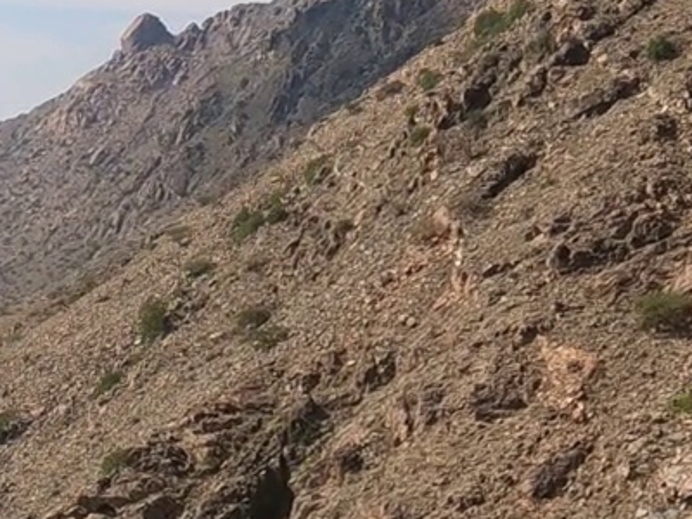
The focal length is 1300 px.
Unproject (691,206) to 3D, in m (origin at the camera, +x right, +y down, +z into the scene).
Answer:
(7.38, -1.13, 27.27)

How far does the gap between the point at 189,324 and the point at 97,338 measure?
13.3 ft

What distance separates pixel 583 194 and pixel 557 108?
15.6 feet

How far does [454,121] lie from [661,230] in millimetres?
9508

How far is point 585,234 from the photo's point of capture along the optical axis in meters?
27.4

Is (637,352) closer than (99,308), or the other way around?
(637,352)

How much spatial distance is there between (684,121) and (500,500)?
11.4m

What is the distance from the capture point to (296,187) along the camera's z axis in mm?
41468

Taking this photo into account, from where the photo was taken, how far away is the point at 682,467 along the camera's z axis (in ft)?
70.1

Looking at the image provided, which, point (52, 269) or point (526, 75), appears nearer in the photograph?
point (526, 75)

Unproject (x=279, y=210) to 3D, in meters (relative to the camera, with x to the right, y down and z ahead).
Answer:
(-2.02, -1.53, 40.28)

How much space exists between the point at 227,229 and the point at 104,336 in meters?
5.70

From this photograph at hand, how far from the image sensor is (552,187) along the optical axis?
97.7ft

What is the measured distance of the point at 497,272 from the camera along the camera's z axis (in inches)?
1102

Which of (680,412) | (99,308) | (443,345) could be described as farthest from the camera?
(99,308)

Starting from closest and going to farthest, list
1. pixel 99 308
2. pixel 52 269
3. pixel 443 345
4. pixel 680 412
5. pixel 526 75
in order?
pixel 680 412
pixel 443 345
pixel 526 75
pixel 99 308
pixel 52 269

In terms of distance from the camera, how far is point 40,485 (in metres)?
31.7

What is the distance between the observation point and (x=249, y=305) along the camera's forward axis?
116ft

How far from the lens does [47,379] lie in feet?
127

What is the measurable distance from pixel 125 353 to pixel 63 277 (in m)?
35.6

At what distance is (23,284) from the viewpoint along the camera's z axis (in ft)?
251

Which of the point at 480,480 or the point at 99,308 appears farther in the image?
the point at 99,308

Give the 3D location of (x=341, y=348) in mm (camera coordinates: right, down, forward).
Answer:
(-70, 2024, 29542)
